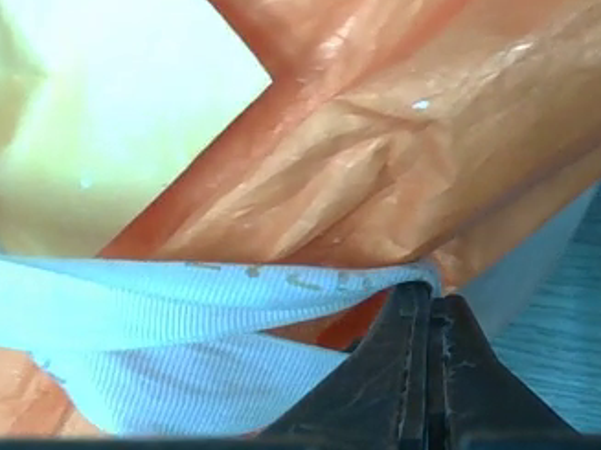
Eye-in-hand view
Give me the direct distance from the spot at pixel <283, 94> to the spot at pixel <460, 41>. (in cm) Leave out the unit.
3.2

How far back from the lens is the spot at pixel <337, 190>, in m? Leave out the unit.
0.130

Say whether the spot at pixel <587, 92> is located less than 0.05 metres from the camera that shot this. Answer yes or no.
No

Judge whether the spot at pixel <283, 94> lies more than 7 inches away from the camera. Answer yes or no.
No

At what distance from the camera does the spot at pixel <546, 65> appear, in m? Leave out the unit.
0.111

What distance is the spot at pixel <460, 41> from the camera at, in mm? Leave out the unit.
116

